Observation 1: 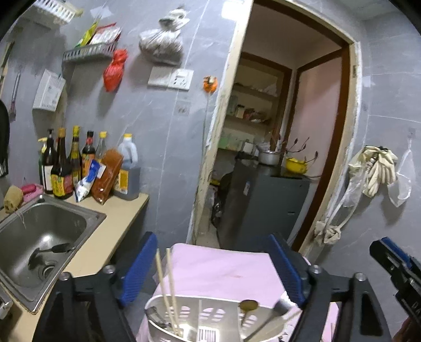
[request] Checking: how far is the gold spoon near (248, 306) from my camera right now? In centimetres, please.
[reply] About 18.0 centimeters
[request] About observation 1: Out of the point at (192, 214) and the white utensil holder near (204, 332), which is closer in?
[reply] The white utensil holder near (204, 332)
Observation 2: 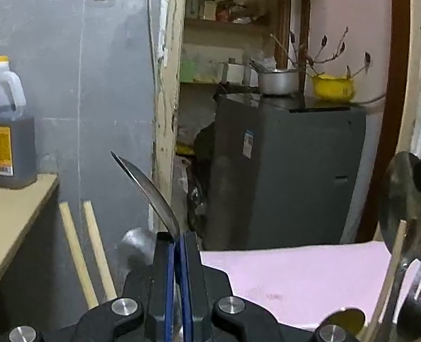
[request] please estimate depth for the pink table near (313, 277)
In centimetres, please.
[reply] About 40.4 centimeters
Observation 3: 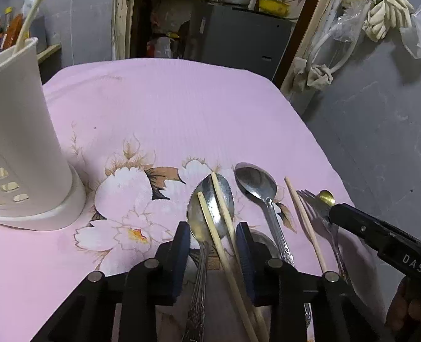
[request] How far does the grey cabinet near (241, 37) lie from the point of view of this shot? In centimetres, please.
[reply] About 84.5 centimeters
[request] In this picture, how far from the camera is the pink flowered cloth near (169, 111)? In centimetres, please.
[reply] About 22.2 centimeters
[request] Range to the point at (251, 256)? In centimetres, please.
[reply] About 8.6 centimeters
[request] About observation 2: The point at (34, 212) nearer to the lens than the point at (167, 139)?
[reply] Yes
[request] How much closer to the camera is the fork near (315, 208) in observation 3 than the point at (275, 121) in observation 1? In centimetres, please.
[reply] 173.5 centimeters
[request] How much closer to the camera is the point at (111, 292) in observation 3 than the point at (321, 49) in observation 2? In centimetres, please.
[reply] 155.9 centimeters
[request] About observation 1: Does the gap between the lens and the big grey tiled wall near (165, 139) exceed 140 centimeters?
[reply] No
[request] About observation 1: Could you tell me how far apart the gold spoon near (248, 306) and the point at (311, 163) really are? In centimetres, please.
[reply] About 137.4 centimeters
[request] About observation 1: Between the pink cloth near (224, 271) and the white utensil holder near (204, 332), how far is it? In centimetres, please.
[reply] About 19.0 centimeters
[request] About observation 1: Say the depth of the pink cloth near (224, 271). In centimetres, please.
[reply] About 38.4 centimeters
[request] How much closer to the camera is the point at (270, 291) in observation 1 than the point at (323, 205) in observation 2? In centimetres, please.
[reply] 94.8 centimeters
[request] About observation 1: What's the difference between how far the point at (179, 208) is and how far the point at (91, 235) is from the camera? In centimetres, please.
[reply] About 37.8 centimeters
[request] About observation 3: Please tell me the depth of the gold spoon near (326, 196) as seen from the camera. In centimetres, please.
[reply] About 18.5 centimeters
